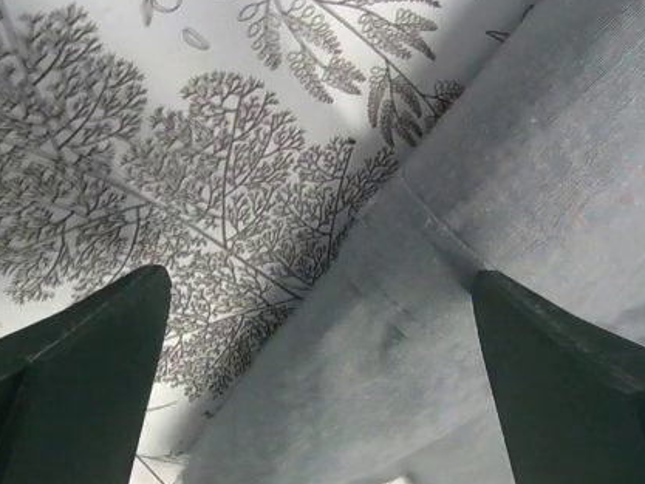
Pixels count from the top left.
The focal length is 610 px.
In camera coordinates, the spot at pixel (324,118) has a depth of 6.0 in.
In camera coordinates, the spot at pixel (522,268) has a depth of 6.3 in.
The camera sees the spot at pixel (99,463) at a depth of 4.3 in.
The spot at pixel (605,371) sits 3.3 in from the camera.
